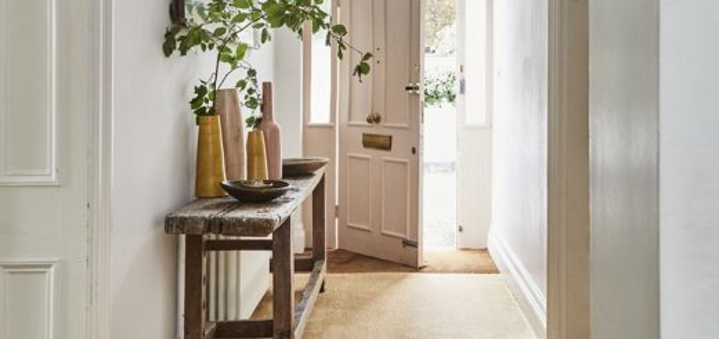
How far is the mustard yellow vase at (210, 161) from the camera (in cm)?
259.0
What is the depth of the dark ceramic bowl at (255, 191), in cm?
254.3
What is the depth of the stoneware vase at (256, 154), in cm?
299.6
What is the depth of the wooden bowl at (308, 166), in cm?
370.7
